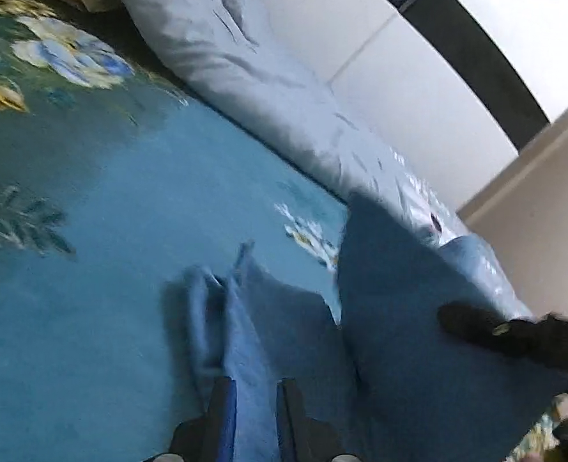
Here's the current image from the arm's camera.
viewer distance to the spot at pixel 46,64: 380 mm
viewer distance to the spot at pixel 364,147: 878 mm
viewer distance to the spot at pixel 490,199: 3542 mm
